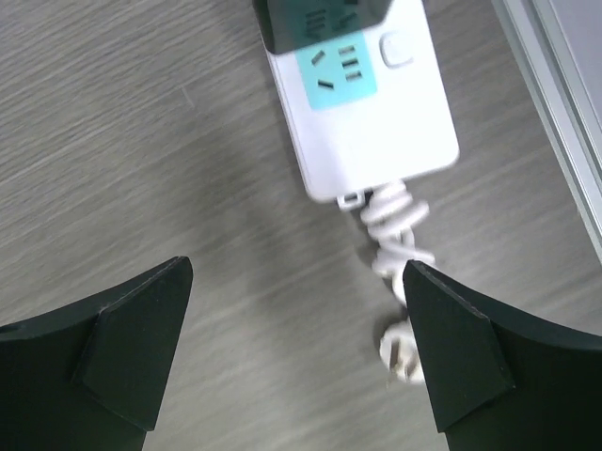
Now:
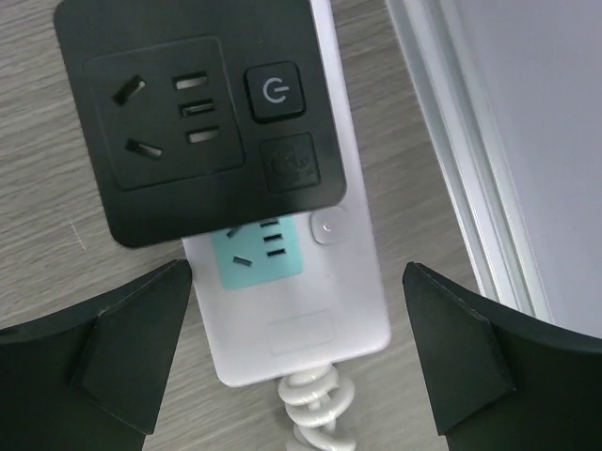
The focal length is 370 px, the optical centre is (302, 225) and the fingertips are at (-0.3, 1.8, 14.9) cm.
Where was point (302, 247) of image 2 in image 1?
[375, 70]
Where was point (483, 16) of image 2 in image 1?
out of view
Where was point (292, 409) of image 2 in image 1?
[372, 226]
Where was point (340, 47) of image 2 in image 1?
out of view
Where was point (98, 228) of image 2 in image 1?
[203, 89]
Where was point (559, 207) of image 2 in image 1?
out of view
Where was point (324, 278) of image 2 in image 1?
[395, 101]
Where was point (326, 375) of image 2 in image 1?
[400, 193]
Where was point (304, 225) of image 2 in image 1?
[376, 48]
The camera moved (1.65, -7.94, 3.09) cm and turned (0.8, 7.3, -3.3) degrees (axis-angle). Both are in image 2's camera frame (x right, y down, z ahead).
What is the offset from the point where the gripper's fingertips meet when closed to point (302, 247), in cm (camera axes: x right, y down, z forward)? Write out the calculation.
Same point in image 1: (375, 70)
Lens distortion: small
Corrected for the turn = (375, 70) rotated by (-0.8, -7.3, 3.3) degrees = (335, 82)
Shift in y = 82 - 247 = -165 px
Pixels from centre = 82 - 225 = -143 px
Depth = (focal length * move down - pixels from centre * move ahead) / shift = (370 * (-7.94) - (-143) * 3.09) / (-165) = (-2937.8 - (-441.87)) / (-165) = -2495.93 / (-165) = 15.1 cm
Right of the camera = (x - centre x) * depth / focal length = (302 - 302) * 15.1 / 370 = 0.0 cm
Down from the camera = (y - centre y) * depth / focal length = (247 - 225) * 15.1 / 370 = 0.9 cm
From the fingertips = (right, down, depth) - fingertips = (0.0, 0.9, 15.1) - (-0.3, 1.8, 14.9) = (0.3, -0.9, 0.2) cm
Would the fingertips close on that exact spot? maybe
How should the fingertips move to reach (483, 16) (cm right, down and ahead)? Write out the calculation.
Same point in image 1: out of view, so can't triangulate
Estimated depth ~ 18.1 cm
Right of the camera ~ 9.0 cm
Down from the camera ~ -10.4 cm
From the fingertips = (right, down, depth) - fingertips = (9.0, -10.4, 18.1) - (-0.3, 1.8, 14.9) = (9.3, -12.2, 3.2) cm
Would the fingertips close on that exact spot? no
